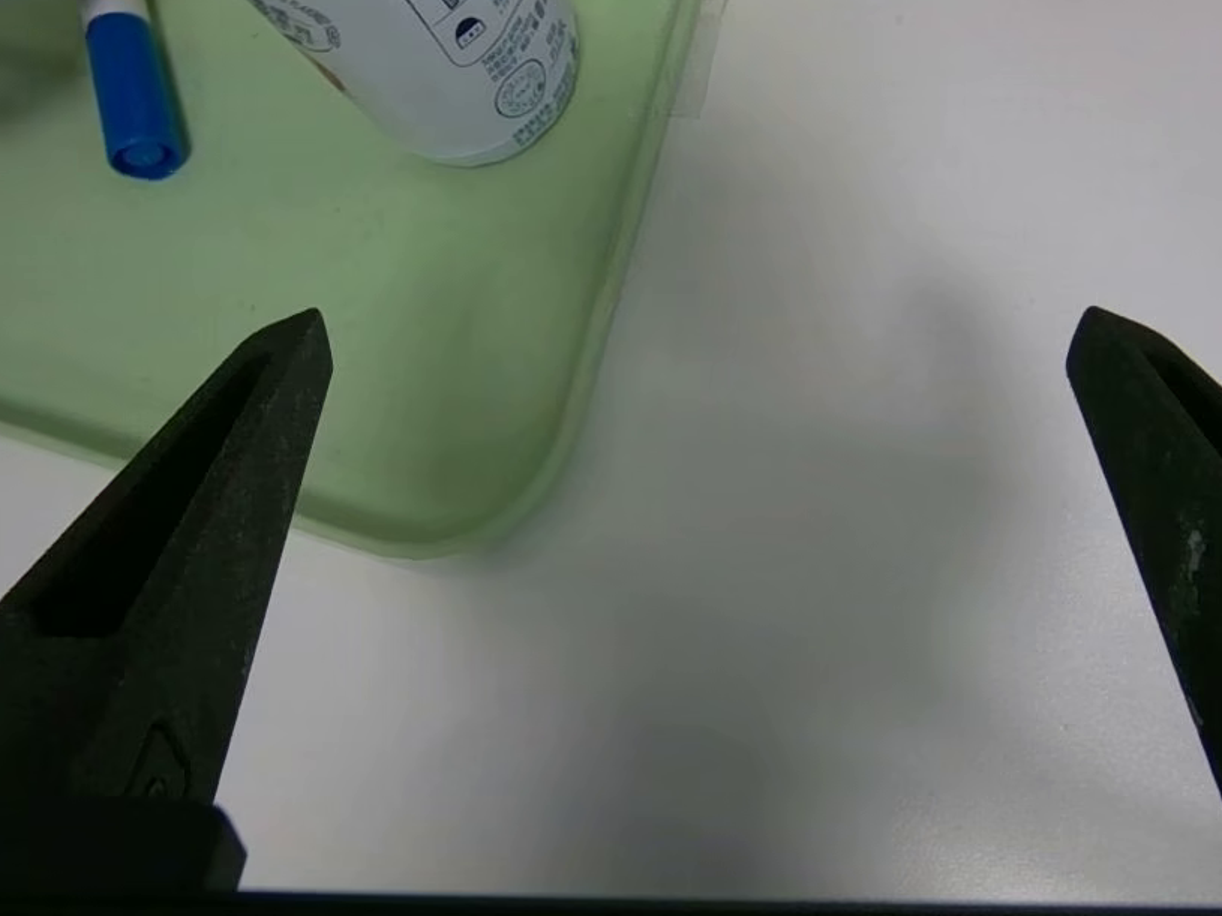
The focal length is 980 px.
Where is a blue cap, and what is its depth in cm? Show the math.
Location: (147, 153)
Edge pixels: (108, 14), (155, 179)
Size in the image = sqrt((155 - 108)**2 + (179 - 14)**2) = 172 px
True size ~ 4.0 cm
Distance = focal length * true size / size in the image = 980 * 4.0 / 172 = 22.8 cm
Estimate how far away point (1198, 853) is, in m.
0.166
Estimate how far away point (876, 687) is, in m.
0.183
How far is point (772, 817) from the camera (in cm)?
18.2
